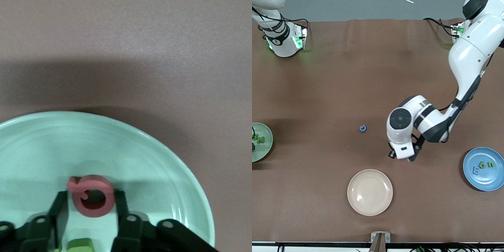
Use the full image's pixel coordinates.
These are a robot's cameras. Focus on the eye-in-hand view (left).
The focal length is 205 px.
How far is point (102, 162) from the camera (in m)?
0.149
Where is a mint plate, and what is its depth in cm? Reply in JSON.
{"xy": [13, 158], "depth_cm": 15.1}
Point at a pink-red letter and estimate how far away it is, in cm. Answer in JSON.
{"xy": [104, 207], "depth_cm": 15.1}
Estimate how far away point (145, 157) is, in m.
0.142
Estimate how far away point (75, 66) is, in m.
0.136
